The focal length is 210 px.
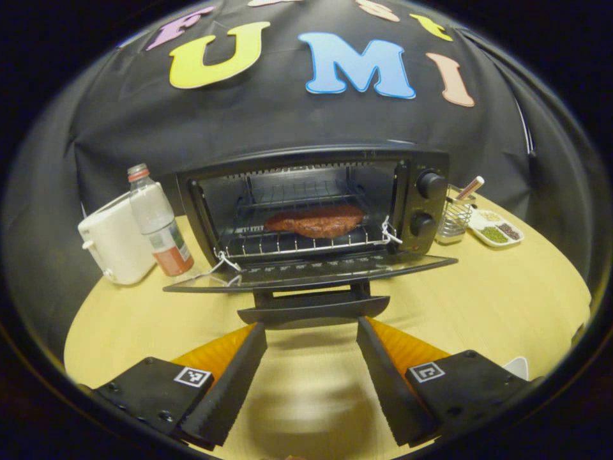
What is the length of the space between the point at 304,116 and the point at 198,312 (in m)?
0.579

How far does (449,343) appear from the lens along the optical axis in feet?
0.514

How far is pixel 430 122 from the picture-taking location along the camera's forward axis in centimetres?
49.8

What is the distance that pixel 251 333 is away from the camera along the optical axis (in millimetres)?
118

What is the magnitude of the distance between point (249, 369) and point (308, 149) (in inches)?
9.72

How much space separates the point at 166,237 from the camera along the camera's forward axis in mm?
269

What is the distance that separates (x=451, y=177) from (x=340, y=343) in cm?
75.7

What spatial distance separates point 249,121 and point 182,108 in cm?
22.5

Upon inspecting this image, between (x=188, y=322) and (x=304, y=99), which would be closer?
(x=188, y=322)

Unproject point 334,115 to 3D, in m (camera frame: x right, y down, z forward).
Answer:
(0.080, -0.372, 0.496)

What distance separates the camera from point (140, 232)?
256 millimetres

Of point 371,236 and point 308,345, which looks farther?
point 371,236

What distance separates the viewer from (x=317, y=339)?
0.197m

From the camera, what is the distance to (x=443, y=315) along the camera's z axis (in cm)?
19.6

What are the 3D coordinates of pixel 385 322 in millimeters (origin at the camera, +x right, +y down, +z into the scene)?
(96, 125, 209)

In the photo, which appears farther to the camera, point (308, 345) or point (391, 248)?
point (391, 248)

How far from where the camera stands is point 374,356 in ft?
0.293
